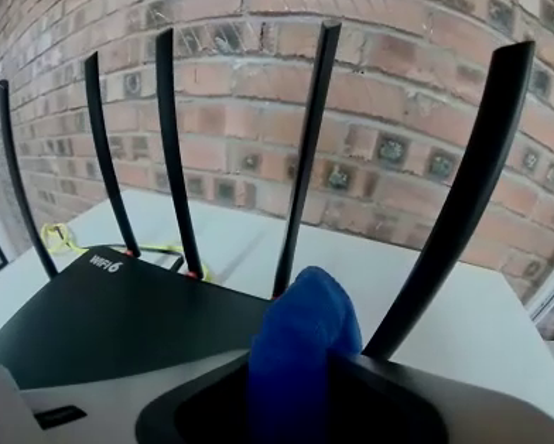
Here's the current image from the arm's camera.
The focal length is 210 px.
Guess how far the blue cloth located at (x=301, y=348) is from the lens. The depth is 82 millimetres.
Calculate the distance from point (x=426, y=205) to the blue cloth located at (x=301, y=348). My estimate is 324 millimetres.
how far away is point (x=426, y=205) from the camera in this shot Depth: 296 millimetres.
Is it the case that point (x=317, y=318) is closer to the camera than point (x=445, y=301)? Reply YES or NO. YES.
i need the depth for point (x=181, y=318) Approximately 145 millimetres.
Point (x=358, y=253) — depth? That's 309 millimetres.
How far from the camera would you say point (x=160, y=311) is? Maybe 148 millimetres.
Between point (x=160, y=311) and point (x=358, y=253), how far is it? My estimate is 270 millimetres.
